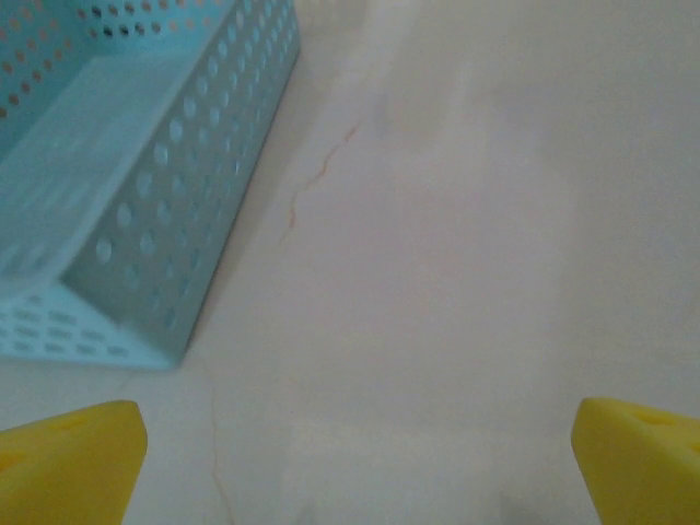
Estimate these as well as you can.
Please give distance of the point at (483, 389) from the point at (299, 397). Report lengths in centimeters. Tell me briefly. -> Roughly 7.2 cm in a straight line.
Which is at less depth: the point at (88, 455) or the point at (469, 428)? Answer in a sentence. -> The point at (88, 455) is the nearer one.
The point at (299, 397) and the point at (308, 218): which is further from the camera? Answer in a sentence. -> The point at (308, 218), it's more distant.
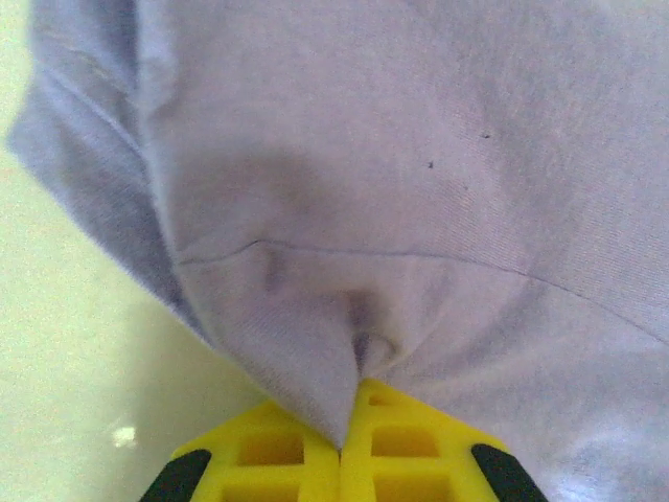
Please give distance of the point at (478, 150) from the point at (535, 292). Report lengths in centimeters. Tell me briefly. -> Roughly 3.7 cm in a straight line.
